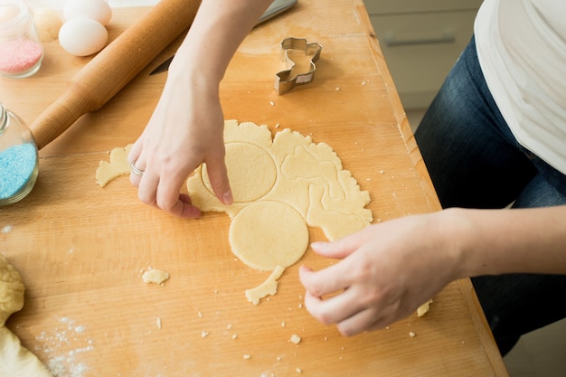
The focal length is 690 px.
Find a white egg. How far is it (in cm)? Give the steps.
Location: (82, 36)
Edges: (59, 36), (108, 37)
Size in pixels = √((108 - 59)² + (37 - 36)²) = 49 px
True size ≈ 5.4 cm
Distance = focal length × true size / size in pixels = 690 × 5.4 / 49 = 76.0 cm
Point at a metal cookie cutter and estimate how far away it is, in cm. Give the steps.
Location: (300, 78)
Edges: (283, 93), (306, 41)
Size in pixels = √((306 - 283)² + (93 - 41)²) = 57 px
True size ≈ 6.6 cm
Distance = focal length × true size / size in pixels = 690 × 6.6 / 57 = 79.9 cm
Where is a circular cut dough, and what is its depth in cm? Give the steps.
Location: (268, 235)
Edges: (229, 234), (307, 236)
Size in pixels = √((307 - 229)² + (236 - 234)²) = 78 px
True size ≈ 8.1 cm
Distance = focal length × true size / size in pixels = 690 × 8.1 / 78 = 71.7 cm
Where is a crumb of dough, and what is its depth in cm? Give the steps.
Location: (114, 165)
Edges: (97, 183), (131, 145)
Size in pixels = √((131 - 97)² + (183 - 145)²) = 51 px
True size ≈ 5.4 cm
Distance = focal length × true size / size in pixels = 690 × 5.4 / 51 = 73.1 cm
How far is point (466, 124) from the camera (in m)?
0.812
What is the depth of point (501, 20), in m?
0.735
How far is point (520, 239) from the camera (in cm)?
59.1
